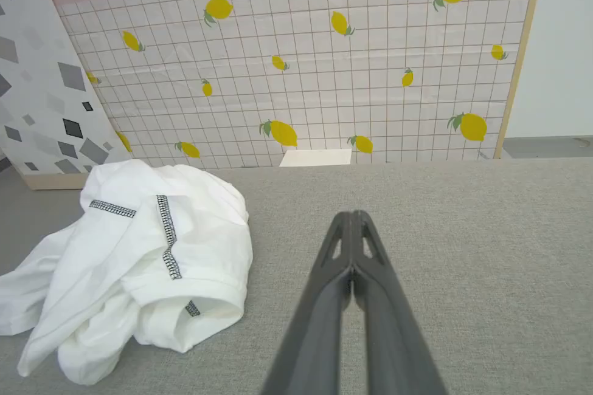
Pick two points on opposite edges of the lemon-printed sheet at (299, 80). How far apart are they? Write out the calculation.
Actual size ~ 125.4 cm
Edge pixels: (89, 80), (511, 80)
Size in pixels = 511 - 89 = 422 px
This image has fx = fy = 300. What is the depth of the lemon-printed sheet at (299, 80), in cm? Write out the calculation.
Distance from the camera = focal length * actual size / size in pixels = 300 * 125.4 / 422 = 89.1 cm
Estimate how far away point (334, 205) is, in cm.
35.8
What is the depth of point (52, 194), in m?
1.17
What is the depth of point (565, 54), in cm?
91.8
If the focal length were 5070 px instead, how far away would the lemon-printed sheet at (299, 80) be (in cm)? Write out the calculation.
Distance from the camera = focal length * actual size / size in pixels = 5070 * 125.4 / 422 = 1506.6 cm
